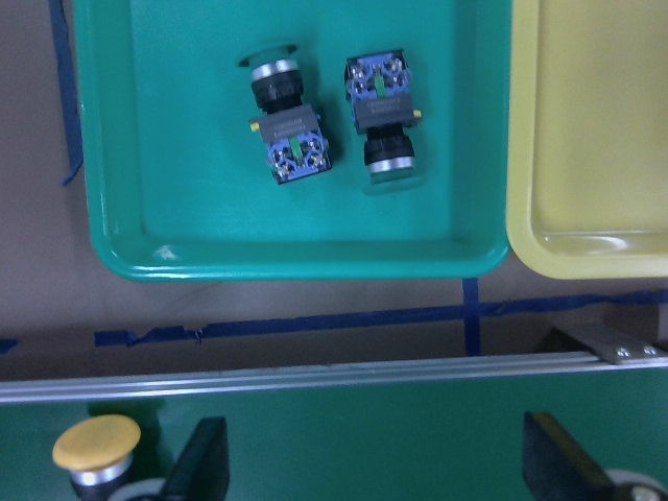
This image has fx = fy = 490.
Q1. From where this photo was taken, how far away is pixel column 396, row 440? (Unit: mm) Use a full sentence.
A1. Relative to the camera, pixel column 396, row 440 sits at a depth of 260 millimeters.

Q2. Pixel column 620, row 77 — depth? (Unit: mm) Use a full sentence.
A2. Seen from the camera, pixel column 620, row 77 lies at a depth of 297 millimeters.

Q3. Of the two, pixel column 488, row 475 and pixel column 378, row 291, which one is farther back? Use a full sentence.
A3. Between pixel column 488, row 475 and pixel column 378, row 291, the greater distance from the camera belongs to pixel column 378, row 291.

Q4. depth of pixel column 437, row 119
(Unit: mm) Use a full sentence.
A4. The depth of pixel column 437, row 119 is 301 millimeters.

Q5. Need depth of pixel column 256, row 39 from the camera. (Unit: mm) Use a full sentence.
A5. From where the picture was taken, pixel column 256, row 39 is about 294 millimeters away.

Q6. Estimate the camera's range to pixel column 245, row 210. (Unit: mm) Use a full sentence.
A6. Along the camera's viewing axis, pixel column 245, row 210 is 308 millimeters out.

